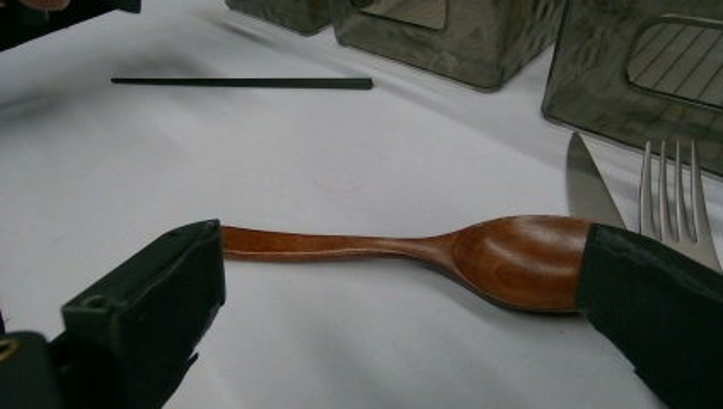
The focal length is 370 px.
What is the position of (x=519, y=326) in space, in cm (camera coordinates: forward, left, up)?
(13.3, -5.7, -4.4)

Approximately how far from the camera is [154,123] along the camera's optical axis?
27.0 cm

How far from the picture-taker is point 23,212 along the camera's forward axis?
0.742 feet

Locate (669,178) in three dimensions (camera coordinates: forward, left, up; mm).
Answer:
(165, -138, 12)

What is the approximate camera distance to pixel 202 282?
3.06 inches

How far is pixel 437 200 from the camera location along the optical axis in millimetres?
178

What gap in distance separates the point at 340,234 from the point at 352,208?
1.6cm

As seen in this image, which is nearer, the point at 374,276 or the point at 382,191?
the point at 374,276

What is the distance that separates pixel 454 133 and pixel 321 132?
8.0cm

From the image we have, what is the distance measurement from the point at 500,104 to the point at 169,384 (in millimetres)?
211

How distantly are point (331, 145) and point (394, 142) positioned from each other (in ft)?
0.122

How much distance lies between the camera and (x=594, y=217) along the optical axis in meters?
0.156

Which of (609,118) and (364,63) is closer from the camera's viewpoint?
(609,118)

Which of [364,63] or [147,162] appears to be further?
[364,63]

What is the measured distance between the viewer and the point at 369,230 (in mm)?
172

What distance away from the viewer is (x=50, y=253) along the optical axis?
0.199 m

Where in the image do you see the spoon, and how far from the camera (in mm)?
[512,259], 135 mm

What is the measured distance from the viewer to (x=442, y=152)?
0.653ft
